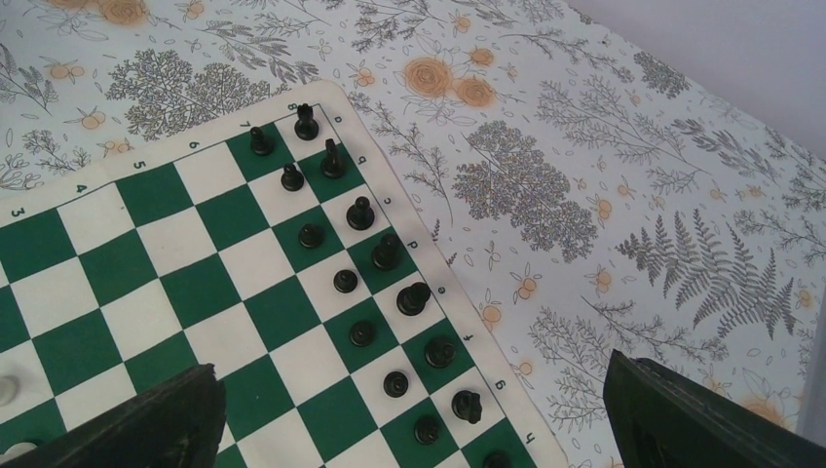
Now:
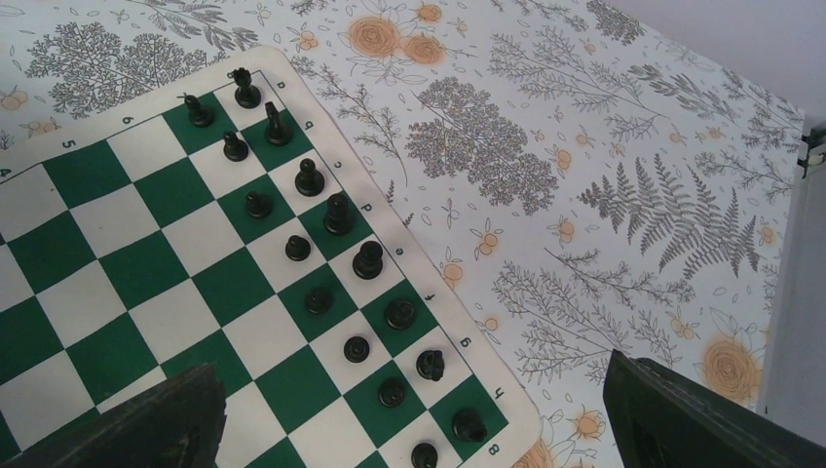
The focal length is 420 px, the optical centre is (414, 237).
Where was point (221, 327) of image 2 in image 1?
[268, 352]
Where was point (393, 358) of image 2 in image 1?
[429, 395]
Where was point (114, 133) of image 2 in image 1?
[181, 156]
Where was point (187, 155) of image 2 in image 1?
[246, 182]
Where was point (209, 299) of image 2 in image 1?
[259, 324]
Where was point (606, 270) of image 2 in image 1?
[640, 322]
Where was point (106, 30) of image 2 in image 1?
[180, 58]
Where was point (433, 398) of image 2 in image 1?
[466, 438]
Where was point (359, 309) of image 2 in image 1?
[400, 344]
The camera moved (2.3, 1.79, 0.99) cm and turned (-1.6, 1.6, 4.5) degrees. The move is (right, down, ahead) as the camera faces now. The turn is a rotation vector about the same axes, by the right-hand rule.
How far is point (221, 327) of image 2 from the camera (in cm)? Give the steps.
Match in image 1: (268, 352)
Lens distortion: small
Without the rotation = (268, 352) rotated by (1.6, -1.6, -4.5) degrees = (265, 352)
Shift in x = 265 - 221 = 44 px
Pixels from centre = 265 - 414 = -149 px
Depth = (focal length × move right - pixels from centre × move ahead) / shift = (420 × 2.3 - (-149) × 0.99) / 44 = (966 - (-147.51)) / 44 = 1113.51 / 44 = 25.3 cm
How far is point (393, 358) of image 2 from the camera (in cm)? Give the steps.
Match in image 1: (429, 395)
Lens distortion: small
Without the rotation = (429, 395) rotated by (1.6, -1.6, -4.5) degrees = (429, 380)
Shift in x = 429 - 393 = 36 px
Pixels from centre = 429 - 414 = 15 px
Depth = (focal length × move right - pixels from centre × move ahead) / shift = (420 × 2.3 - 15 × 0.99) / 36 = (966 - 14.85) / 36 = 951.15 / 36 = 26.4 cm
